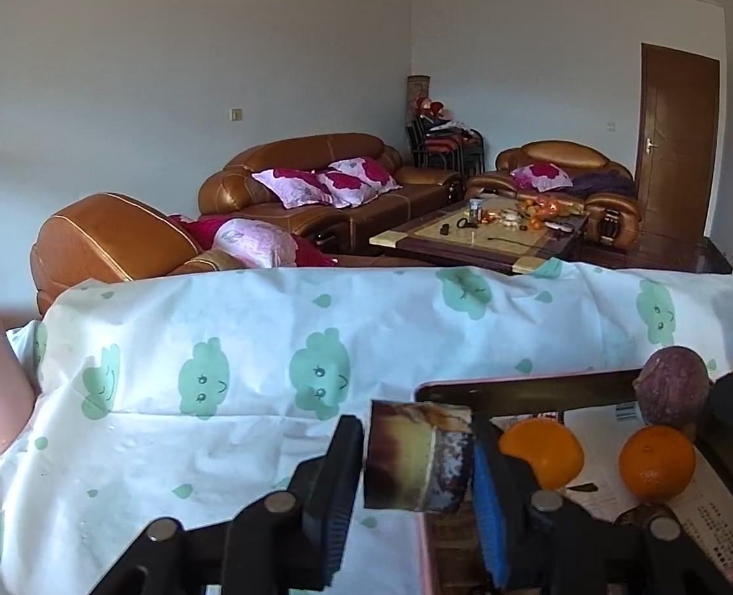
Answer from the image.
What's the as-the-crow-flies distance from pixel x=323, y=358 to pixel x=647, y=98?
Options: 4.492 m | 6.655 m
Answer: 4.492 m
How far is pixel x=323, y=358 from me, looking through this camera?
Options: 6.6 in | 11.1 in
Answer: 11.1 in
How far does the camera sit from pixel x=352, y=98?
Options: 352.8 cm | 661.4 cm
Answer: 352.8 cm
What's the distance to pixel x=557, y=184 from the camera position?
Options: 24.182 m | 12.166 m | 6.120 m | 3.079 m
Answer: 3.079 m
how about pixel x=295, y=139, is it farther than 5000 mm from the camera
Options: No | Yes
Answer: No
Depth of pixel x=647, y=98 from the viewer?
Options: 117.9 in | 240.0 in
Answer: 117.9 in
